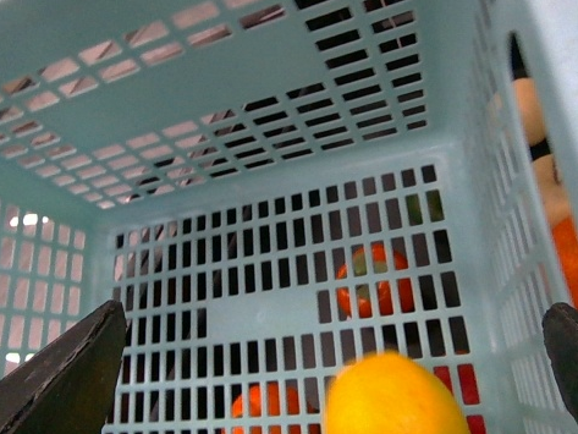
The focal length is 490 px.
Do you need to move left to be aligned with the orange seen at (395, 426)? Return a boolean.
False
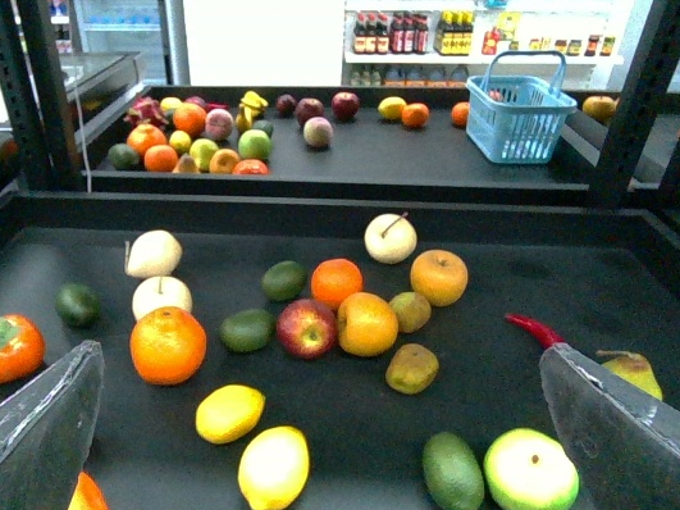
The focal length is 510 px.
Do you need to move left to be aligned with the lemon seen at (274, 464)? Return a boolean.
True
